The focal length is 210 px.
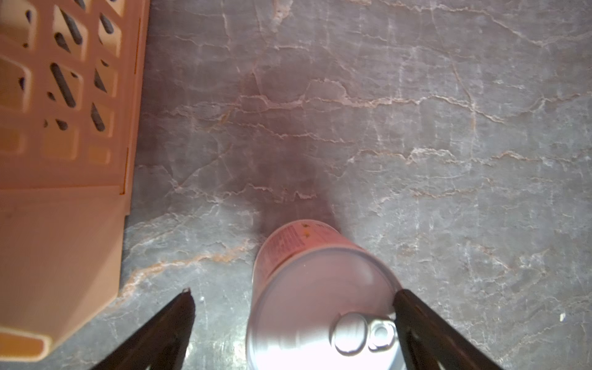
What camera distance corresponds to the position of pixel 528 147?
177mm

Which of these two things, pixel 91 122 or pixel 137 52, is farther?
pixel 137 52

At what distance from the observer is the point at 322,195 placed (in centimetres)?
15.3

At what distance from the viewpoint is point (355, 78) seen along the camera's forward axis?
155 mm

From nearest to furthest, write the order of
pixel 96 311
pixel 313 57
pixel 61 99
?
pixel 61 99, pixel 96 311, pixel 313 57

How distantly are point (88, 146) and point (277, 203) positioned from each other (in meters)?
0.105

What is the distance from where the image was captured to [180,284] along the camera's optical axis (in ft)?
0.458

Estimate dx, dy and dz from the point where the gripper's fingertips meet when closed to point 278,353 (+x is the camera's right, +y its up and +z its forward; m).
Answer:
(-0.007, -0.018, -0.007)

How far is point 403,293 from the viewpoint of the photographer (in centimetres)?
8.9

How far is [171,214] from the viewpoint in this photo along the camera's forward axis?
0.139m

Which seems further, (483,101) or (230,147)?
(483,101)

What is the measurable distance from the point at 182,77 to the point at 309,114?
8.9 centimetres

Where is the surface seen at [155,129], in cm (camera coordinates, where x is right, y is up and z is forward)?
(-9.1, 3.3, 13.7)

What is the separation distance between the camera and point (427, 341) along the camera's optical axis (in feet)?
0.236

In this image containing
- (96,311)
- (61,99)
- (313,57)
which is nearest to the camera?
(61,99)

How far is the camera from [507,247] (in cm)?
17.5

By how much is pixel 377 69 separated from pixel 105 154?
0.184m

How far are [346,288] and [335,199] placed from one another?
7.1 cm

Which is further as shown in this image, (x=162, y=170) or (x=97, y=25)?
(x=162, y=170)

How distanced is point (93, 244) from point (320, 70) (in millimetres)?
169

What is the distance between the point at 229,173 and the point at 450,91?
0.601 feet

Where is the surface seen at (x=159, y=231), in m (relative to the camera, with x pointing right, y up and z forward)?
(-0.089, -0.030, 0.138)

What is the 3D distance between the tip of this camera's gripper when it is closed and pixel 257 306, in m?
0.017

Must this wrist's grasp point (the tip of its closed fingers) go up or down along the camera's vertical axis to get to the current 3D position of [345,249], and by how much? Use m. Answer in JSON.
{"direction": "up", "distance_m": 0.023}

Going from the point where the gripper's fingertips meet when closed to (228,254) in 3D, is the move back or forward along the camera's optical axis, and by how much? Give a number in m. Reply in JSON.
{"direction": "forward", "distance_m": 0.049}

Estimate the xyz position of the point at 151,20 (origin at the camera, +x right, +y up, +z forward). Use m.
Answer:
(-0.093, 0.100, 0.136)

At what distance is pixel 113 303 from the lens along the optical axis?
134 millimetres
